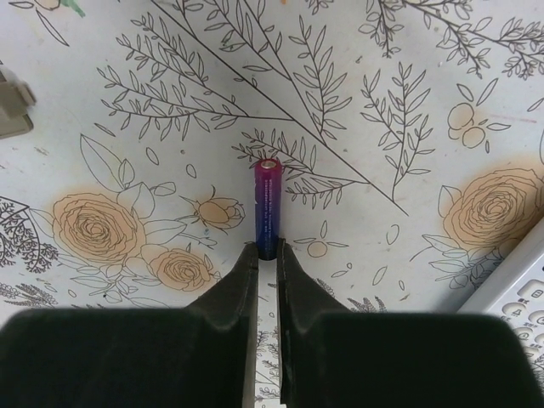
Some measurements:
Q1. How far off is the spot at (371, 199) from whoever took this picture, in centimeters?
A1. Approx. 13.7 cm

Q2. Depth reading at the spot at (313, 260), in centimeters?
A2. Approx. 15.4 cm

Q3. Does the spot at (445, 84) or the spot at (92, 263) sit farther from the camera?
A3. The spot at (92, 263)

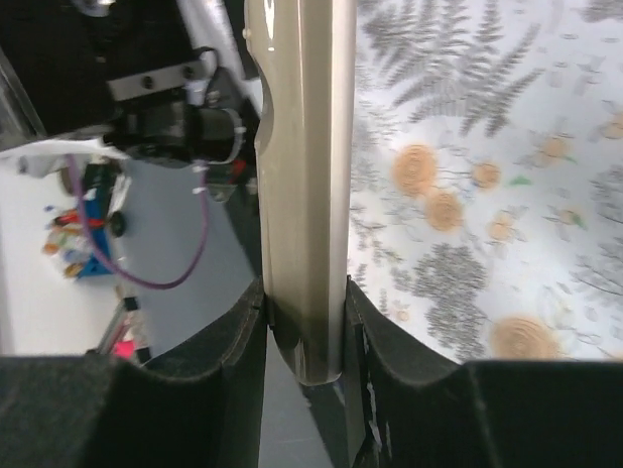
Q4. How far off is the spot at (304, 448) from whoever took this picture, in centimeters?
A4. Approx. 41.7 cm

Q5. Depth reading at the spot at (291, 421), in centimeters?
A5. Approx. 43.1 cm

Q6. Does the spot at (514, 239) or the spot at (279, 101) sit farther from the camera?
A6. The spot at (514, 239)

